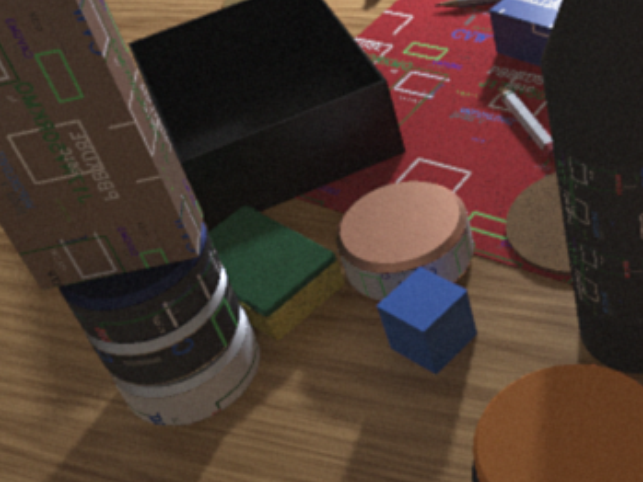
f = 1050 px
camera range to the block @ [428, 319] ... 0.592 m
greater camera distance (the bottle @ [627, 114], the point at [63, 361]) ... the point at [63, 361]
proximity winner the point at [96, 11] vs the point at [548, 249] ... the point at [96, 11]
